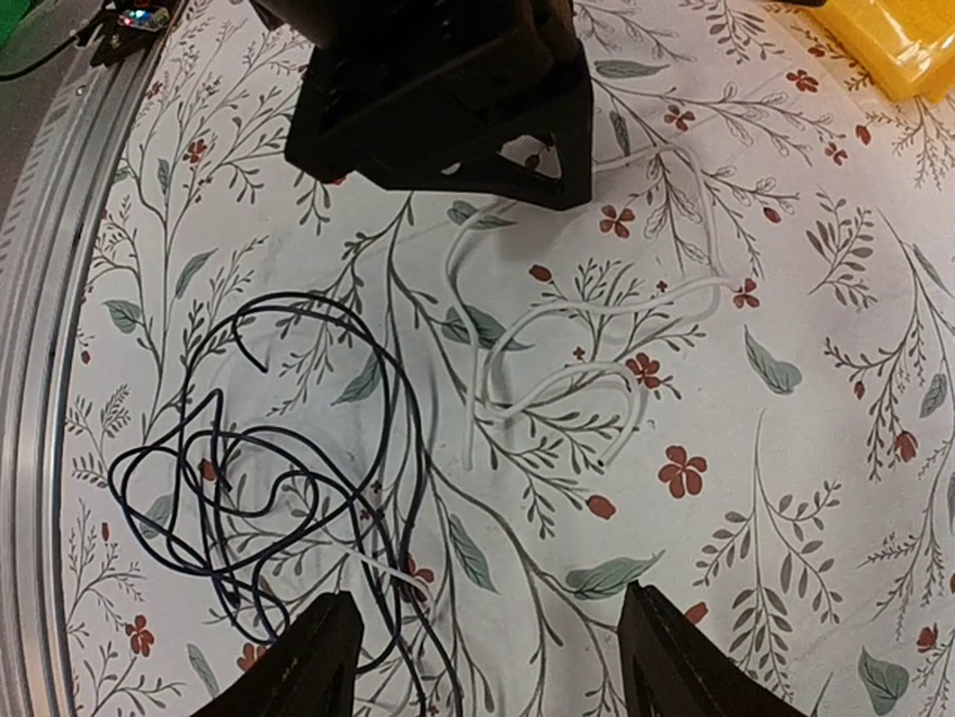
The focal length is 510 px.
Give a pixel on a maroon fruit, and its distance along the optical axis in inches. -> This photo doesn't show any maroon fruit.
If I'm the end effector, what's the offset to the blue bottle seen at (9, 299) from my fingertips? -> This photo doesn't show any blue bottle.
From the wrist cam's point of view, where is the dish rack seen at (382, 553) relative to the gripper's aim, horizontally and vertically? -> I don't see the dish rack anywhere in the frame.
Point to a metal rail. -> (45, 300)
